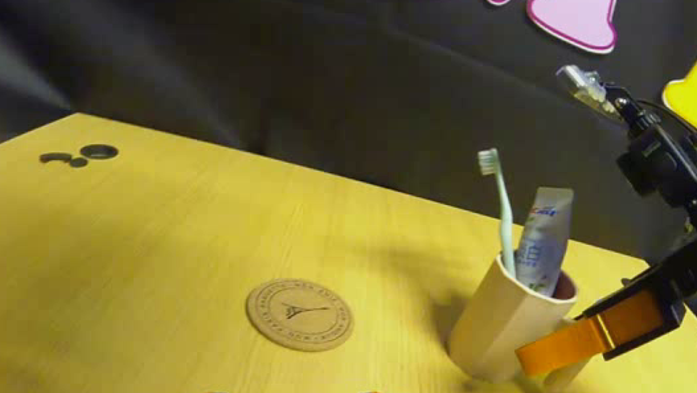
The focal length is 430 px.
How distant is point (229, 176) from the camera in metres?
0.559

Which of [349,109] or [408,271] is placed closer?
[408,271]

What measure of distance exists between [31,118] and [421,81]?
2.144 ft

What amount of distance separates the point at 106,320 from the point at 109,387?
0.220 feet

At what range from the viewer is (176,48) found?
0.545 m

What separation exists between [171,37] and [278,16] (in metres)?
0.164

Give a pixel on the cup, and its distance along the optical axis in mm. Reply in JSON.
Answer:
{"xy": [509, 322], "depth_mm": 298}

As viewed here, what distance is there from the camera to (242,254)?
0.397 m

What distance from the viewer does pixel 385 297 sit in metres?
0.398

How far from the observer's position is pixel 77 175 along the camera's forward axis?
0.439 metres

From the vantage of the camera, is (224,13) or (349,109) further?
(349,109)

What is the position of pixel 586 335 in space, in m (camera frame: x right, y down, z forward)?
(0.166, 0.104, 0.244)

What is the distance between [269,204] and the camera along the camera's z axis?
51.6cm

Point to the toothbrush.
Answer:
(500, 204)

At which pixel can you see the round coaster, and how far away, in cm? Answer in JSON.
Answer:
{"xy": [299, 315], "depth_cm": 33.1}

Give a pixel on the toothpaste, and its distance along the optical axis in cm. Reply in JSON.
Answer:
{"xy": [542, 242], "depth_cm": 32.2}

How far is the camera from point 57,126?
0.561m

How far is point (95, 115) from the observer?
0.620 metres

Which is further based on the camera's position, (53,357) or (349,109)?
(349,109)

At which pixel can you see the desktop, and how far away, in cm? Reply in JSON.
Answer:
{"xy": [13, 283], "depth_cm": 24.7}

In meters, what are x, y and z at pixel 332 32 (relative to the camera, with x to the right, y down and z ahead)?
(-0.016, -0.245, 0.519)

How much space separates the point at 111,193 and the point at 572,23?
0.639m
